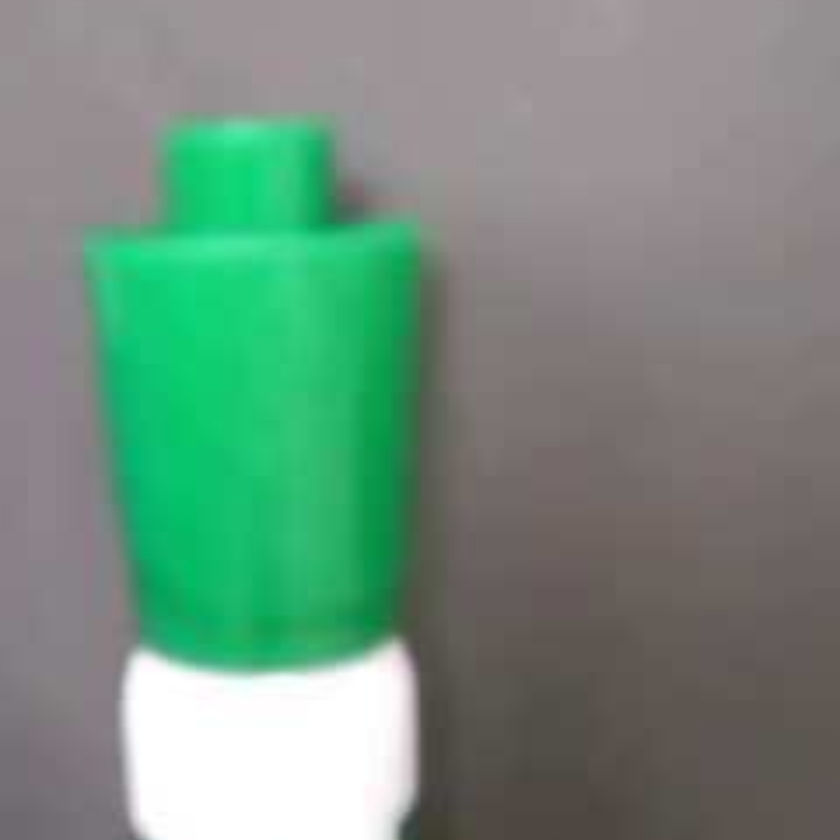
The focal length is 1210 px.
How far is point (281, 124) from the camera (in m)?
0.065
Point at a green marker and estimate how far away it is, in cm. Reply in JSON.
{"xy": [257, 316], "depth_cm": 6.3}
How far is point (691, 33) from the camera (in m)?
0.071
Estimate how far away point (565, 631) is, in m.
0.081
